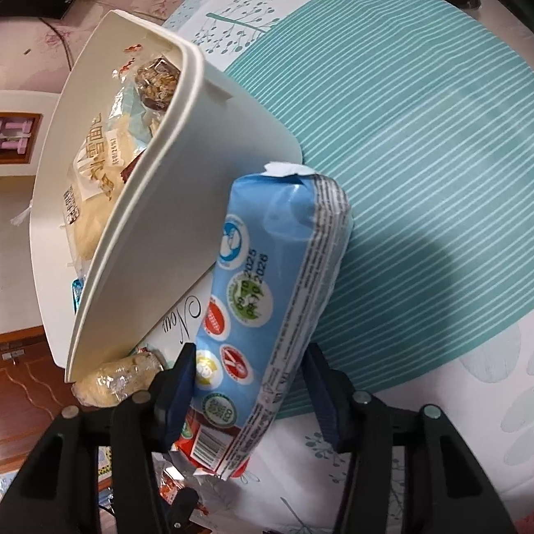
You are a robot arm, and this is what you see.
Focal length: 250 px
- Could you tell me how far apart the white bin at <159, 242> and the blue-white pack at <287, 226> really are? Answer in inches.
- ~1.9 in
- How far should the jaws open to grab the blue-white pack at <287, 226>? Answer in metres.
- ~0.039 m
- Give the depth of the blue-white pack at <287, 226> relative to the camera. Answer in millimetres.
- ~69 mm
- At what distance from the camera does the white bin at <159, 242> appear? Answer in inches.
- ~3.5 in
